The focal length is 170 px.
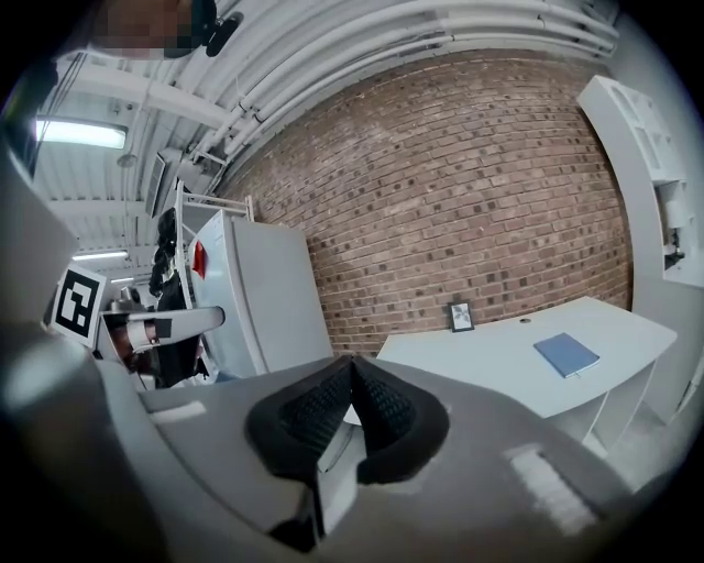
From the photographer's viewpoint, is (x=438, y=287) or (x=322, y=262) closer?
(x=438, y=287)

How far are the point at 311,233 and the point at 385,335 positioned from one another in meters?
0.794

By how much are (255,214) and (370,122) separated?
1.137 meters

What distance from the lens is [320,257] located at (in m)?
1.053

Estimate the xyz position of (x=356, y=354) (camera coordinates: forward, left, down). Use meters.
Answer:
(1.032, -0.030, 0.516)

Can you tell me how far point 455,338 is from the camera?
67.3 cm

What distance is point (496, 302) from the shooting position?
0.675 meters

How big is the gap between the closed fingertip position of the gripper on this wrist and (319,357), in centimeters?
91.3

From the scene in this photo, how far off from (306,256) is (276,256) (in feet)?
0.796

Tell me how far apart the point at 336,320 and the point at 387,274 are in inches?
18.00

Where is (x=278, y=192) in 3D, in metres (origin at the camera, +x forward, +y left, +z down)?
(1.147, 0.568, -0.644)

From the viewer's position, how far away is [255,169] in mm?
1244

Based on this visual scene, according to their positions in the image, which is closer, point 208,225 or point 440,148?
point 208,225

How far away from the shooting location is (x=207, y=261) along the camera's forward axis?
58.3 centimetres

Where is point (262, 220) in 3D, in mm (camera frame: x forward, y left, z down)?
(1248, 748, -464)

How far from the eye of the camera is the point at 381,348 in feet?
3.142

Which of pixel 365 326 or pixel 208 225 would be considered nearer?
pixel 208 225

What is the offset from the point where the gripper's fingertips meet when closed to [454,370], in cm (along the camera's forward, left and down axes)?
(37.1, -36.1, 27.2)

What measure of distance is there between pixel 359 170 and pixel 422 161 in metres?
0.362

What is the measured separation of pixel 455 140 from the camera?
644 mm

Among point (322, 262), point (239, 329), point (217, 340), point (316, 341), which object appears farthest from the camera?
point (322, 262)

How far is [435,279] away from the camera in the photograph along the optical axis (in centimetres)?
79.4

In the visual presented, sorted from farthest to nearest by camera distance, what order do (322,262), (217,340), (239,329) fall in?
(322,262)
(217,340)
(239,329)

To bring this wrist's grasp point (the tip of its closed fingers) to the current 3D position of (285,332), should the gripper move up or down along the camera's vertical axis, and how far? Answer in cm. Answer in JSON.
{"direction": "down", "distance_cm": 20.8}

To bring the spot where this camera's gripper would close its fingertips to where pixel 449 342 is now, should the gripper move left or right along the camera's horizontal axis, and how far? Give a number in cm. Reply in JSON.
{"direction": "right", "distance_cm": 44.4}

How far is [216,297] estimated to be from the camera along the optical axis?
58.4cm

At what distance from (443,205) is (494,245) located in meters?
0.320
